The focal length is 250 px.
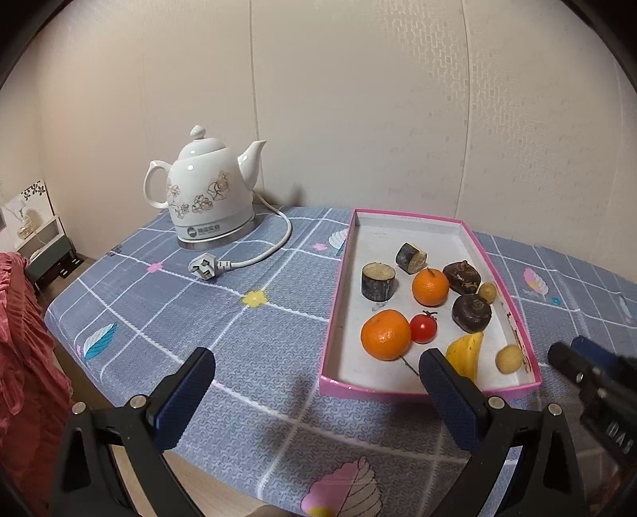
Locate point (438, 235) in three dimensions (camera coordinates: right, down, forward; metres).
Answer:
(0.202, -0.070, 0.365)

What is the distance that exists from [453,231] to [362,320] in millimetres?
252

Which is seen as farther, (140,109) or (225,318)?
(140,109)

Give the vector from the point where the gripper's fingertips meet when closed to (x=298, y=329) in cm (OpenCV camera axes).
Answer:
(-1.7, 1.5, 10.1)

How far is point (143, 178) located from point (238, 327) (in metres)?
0.69

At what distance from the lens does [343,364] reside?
196mm

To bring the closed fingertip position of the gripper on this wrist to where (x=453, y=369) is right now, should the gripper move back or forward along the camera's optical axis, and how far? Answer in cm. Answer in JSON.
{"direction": "back", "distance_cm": 4.6}

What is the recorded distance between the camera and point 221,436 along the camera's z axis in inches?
5.69

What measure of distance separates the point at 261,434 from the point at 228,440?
0.03 meters

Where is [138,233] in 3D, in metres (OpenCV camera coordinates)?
(-0.424, -0.105, 0.463)

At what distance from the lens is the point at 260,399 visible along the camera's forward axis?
0.566 feet

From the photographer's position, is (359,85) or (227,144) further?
(227,144)

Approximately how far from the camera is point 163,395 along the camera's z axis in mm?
64

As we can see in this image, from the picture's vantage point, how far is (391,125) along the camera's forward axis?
13.55 inches

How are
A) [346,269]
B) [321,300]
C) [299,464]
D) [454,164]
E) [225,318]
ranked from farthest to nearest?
[454,164], [346,269], [321,300], [225,318], [299,464]

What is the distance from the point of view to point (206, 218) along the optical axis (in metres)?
0.34

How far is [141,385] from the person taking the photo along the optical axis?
171 millimetres

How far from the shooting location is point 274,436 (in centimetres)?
14.7

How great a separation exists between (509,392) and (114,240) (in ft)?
4.59

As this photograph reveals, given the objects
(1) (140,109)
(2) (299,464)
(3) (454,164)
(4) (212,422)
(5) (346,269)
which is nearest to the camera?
(2) (299,464)

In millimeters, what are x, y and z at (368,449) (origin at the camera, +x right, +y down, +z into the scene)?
(36, 119, 136)

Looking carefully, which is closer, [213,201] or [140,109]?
[213,201]

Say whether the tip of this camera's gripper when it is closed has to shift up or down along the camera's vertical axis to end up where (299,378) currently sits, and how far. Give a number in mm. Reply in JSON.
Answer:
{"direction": "down", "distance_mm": 48}

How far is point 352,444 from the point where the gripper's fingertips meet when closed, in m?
0.09

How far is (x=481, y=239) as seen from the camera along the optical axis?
1.186 feet

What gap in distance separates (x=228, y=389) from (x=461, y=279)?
0.853 feet

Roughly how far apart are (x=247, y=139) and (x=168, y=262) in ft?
0.97
